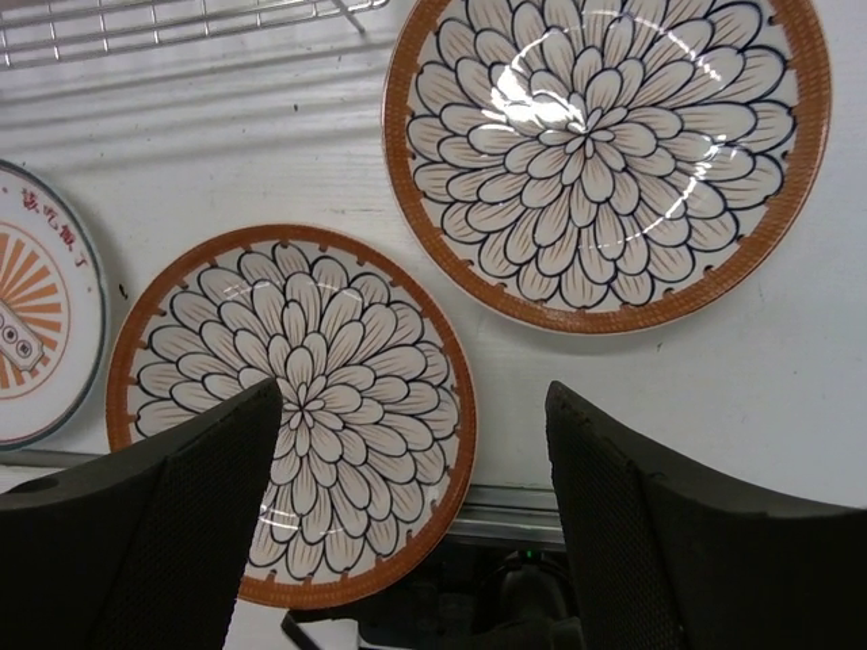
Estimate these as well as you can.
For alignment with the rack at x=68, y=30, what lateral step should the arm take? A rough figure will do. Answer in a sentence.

That's 21cm to the left.

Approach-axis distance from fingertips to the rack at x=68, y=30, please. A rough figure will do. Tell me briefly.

25cm or so.

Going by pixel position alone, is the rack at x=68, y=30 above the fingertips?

Yes.

